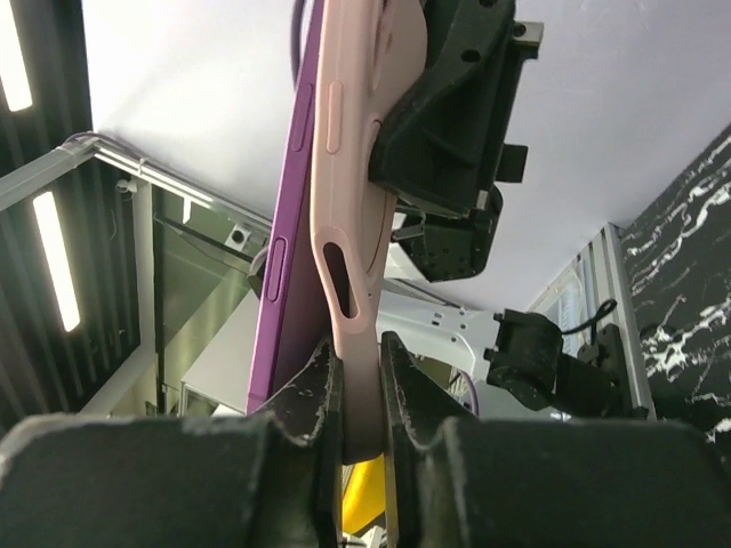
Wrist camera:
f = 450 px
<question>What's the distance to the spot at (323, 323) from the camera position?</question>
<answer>5.7 in.</answer>
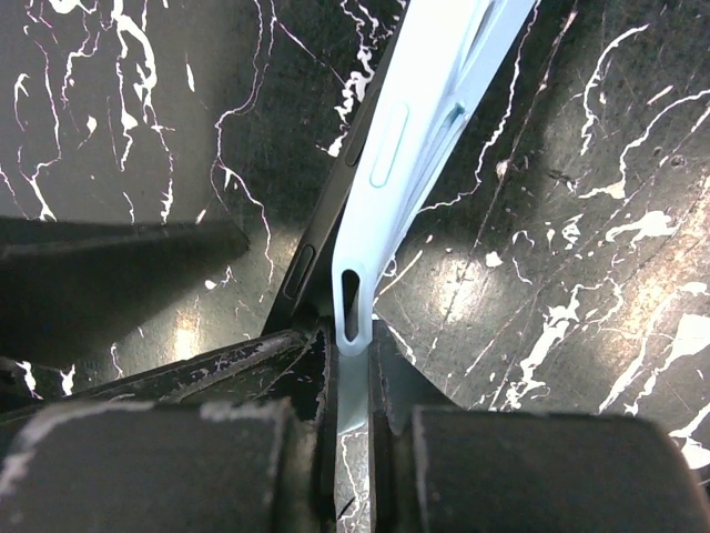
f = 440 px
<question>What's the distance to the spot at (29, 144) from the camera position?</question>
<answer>8.3 in.</answer>
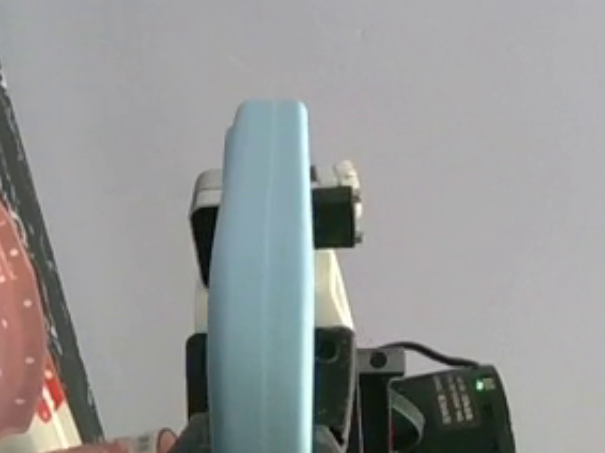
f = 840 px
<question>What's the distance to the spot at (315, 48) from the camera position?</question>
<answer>33.1 in.</answer>
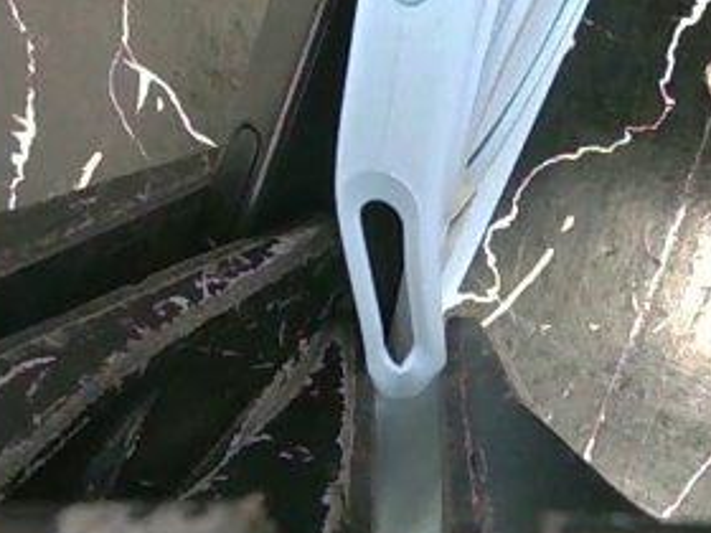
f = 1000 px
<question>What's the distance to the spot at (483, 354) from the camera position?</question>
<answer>4.9 in.</answer>
